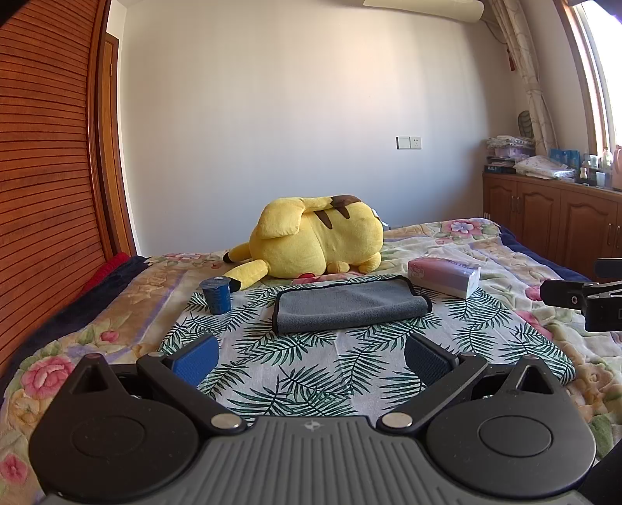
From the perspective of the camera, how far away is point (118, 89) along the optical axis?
1.29 m

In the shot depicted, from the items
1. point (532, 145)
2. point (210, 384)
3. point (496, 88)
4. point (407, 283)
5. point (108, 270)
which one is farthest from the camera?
point (496, 88)

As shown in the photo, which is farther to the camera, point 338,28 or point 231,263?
point 338,28

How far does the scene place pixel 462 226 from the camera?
101.0 cm

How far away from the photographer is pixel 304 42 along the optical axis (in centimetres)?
134.2

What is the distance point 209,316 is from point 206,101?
147.0 cm

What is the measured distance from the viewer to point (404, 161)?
5.319ft

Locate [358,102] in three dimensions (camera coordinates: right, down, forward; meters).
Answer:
(0.264, -0.986, 1.495)

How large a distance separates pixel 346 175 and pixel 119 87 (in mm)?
1649

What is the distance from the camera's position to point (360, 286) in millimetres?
608

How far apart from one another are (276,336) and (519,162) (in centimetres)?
164.4

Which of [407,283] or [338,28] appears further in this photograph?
[338,28]

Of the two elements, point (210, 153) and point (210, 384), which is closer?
point (210, 384)

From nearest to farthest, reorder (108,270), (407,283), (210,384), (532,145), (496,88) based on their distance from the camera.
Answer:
(210,384) < (407,283) < (108,270) < (532,145) < (496,88)

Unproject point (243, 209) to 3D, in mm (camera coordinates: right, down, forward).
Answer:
(-419, -357, 1677)

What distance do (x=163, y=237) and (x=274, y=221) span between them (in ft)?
4.35

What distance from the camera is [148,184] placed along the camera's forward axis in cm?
156.9

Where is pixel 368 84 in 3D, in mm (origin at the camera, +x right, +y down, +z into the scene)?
(325, -1108, 1456)

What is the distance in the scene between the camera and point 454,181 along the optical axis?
1664 mm

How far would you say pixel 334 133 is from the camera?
5.098 ft

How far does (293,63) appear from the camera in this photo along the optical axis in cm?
139.1

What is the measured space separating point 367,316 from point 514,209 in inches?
58.43

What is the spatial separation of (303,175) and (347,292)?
1.21 m
